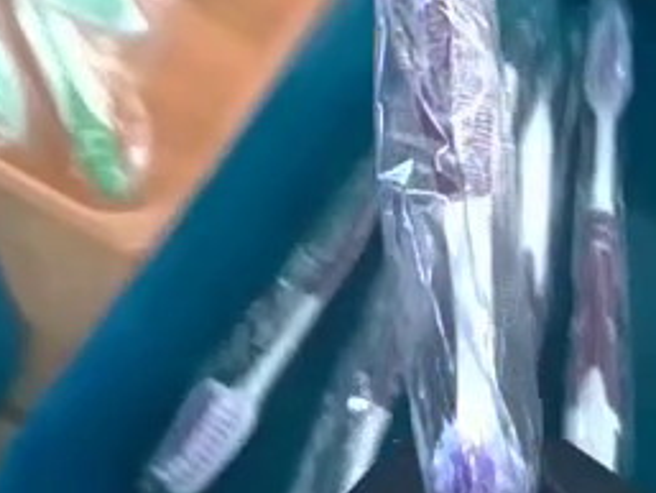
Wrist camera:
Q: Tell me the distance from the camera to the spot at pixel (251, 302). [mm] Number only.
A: 234
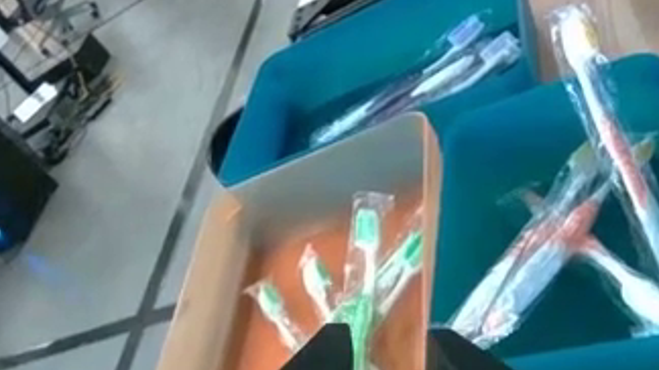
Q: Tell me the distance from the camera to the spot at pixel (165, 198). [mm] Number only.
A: 2855
